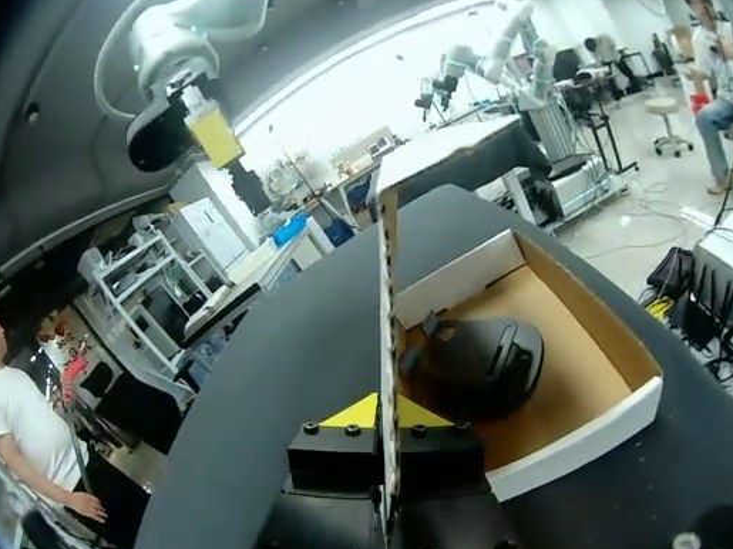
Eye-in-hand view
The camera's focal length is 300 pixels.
How far is the surface at 470,371 from where the picture was taken (cm)? Roughly is fine. about 19 centimeters
Check whether the surface at 143,353 lies at a greater depth than the surface at 318,273. yep
Distance from the surface at 143,353 to the surface at 538,388 (cm)? Roughly is fine. about 349 centimeters
For this image, determine the depth of the surface at 234,208. Use cm. Roughly is fine. about 440 centimeters
